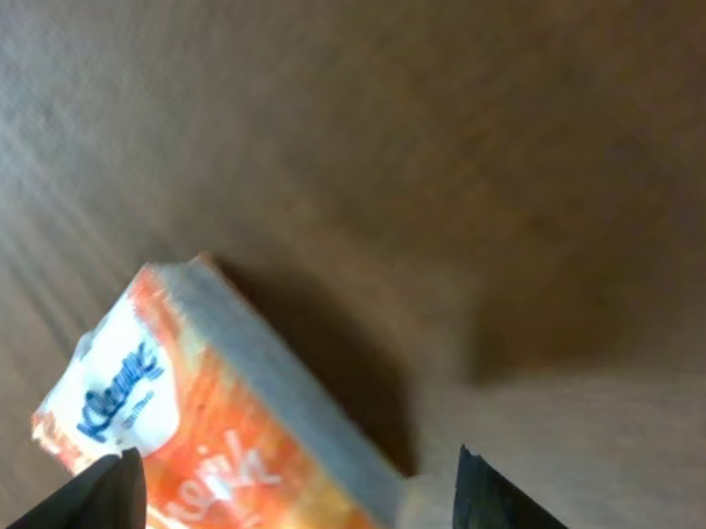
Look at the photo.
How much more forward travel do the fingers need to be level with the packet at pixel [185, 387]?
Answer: 1.6 cm.
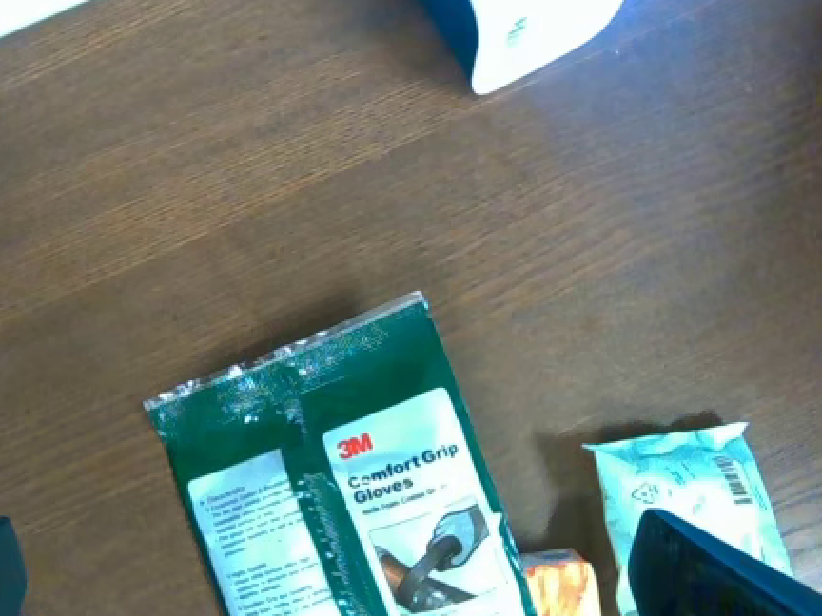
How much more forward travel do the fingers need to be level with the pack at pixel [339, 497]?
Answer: 14.2 cm.
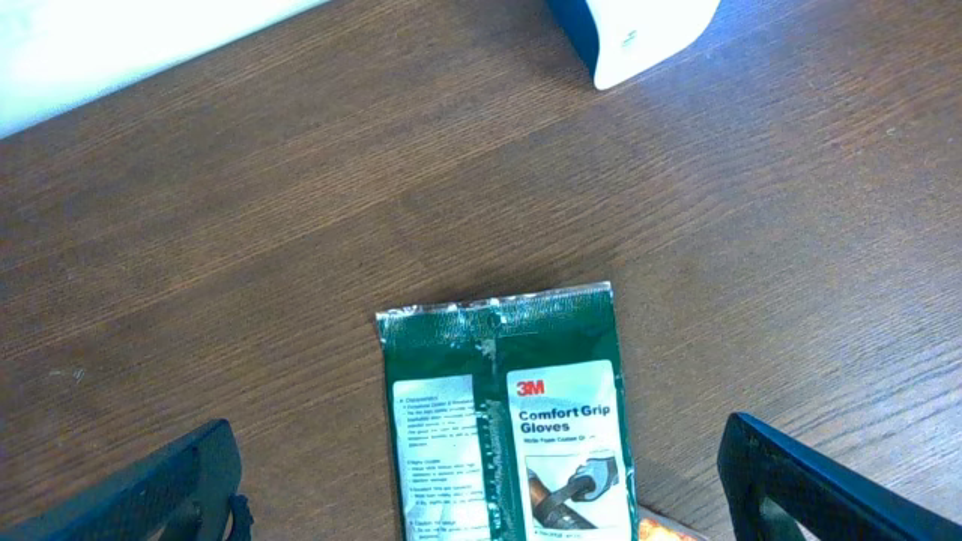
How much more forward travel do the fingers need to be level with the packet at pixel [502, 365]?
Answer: 16.0 cm.
